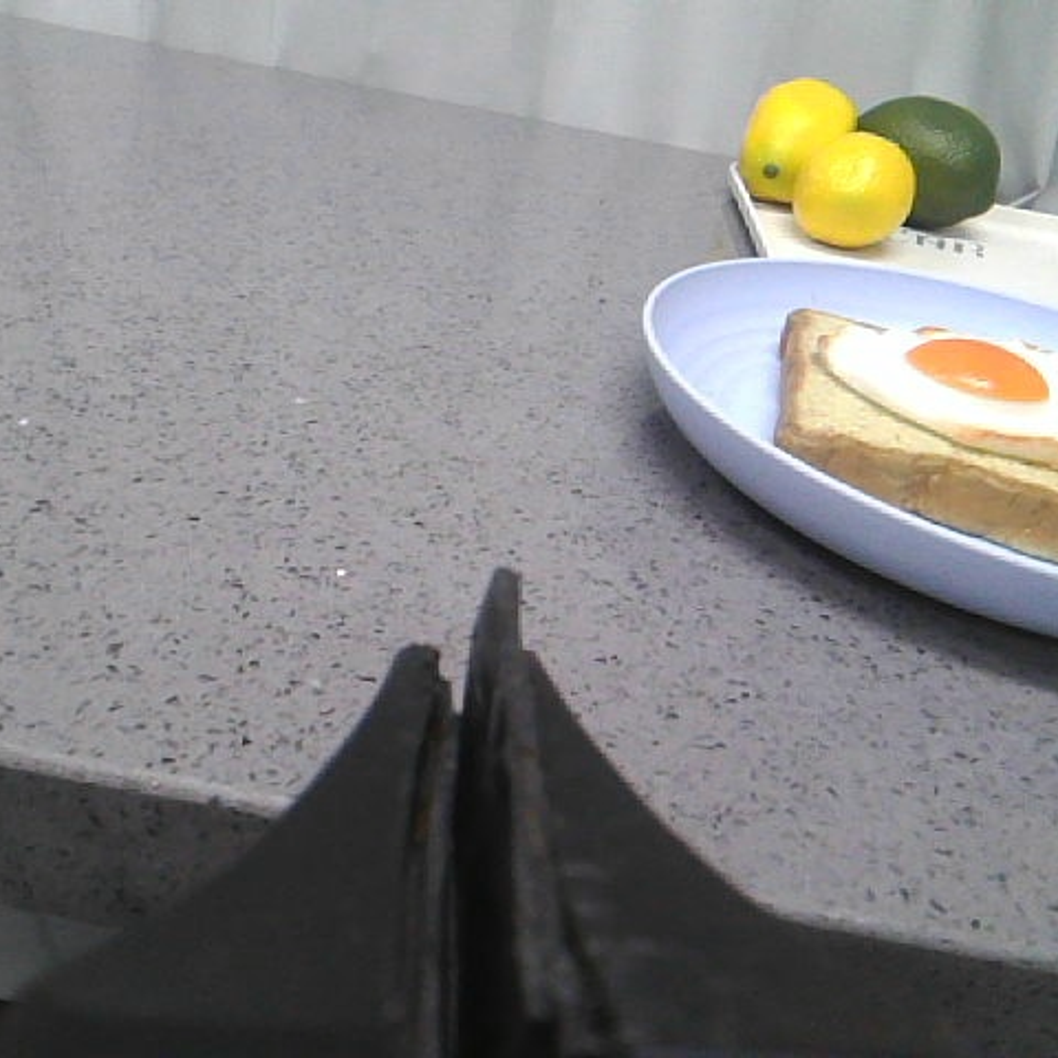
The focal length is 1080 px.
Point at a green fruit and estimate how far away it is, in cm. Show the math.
Location: (953, 153)
Edges: (910, 98), (971, 218)
Size in pixels = sqrt((971 - 910)^2 + (218 - 98)^2) = 135 px
Actual size ≈ 7.6 cm
Depth = focal length * actual size / size in pixels = 1080 * 7.6 / 135 = 60.8 cm
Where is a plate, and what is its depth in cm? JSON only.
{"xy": [713, 318], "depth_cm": 38.4}
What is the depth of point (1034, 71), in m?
0.70
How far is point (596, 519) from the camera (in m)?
0.28
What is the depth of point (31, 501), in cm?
25.0
